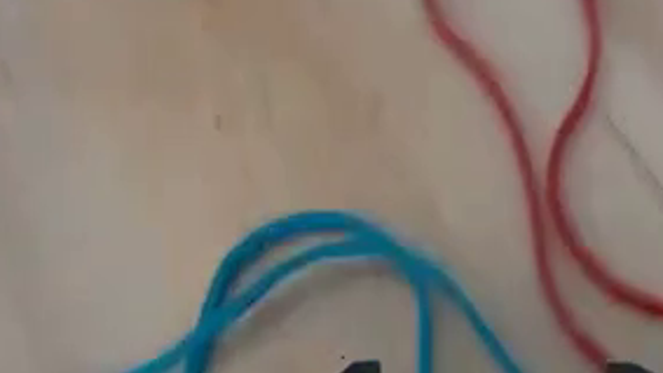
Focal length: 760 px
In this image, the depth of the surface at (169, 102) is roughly 0.143 metres.
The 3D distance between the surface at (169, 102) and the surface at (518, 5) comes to 0.065 metres.
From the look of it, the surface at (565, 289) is 0.112 metres from the camera.
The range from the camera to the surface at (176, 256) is 0.129 metres.
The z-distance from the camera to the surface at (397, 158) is 0.128 metres.
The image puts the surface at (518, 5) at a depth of 0.137 metres.
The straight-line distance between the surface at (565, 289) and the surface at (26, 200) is 0.094 metres.
